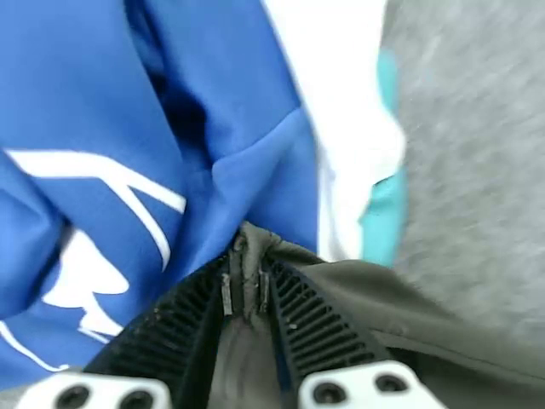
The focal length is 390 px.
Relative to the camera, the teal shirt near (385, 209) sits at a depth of 5 inches.
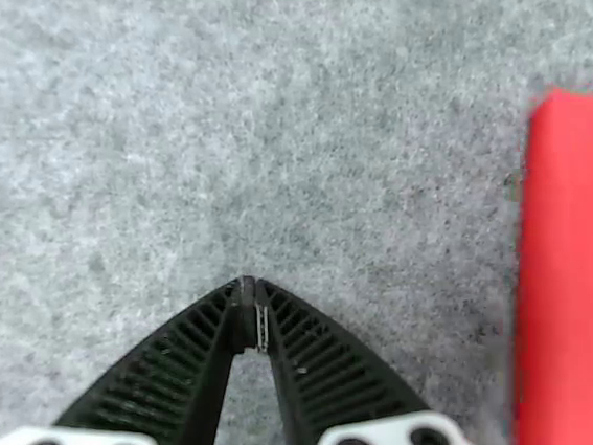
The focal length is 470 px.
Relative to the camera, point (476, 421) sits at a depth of 6 inches.
